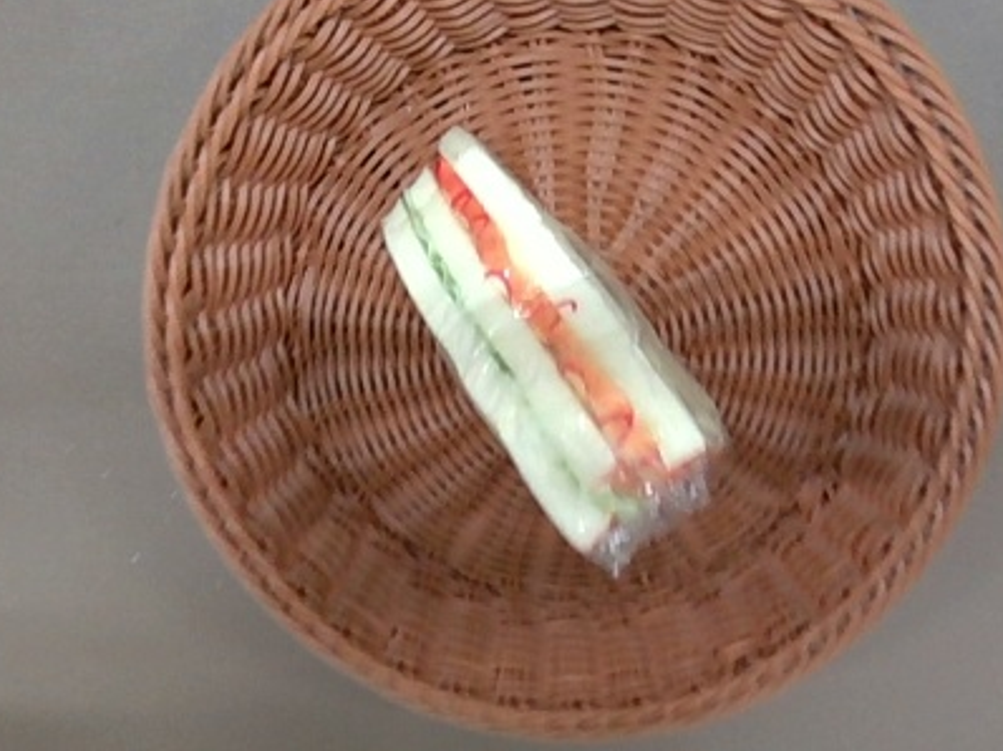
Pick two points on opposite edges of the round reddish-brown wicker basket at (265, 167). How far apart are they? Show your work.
Real size ≈ 28.5 cm
Opposite edges: (178, 458), (975, 159)
Size in pixels = √((975 - 178)² + (458 - 159)²) = 851 px
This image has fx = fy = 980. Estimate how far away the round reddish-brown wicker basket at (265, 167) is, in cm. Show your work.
Depth = focal length × real size / size in pixels = 980 × 28.5 / 851 = 32.8 cm
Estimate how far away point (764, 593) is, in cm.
38.5
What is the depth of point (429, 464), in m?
0.390
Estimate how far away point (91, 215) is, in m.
0.371
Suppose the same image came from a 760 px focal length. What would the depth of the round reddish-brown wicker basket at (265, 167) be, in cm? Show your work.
Depth = focal length × real size / size in pixels = 760 × 28.5 / 851 = 25.5 cm
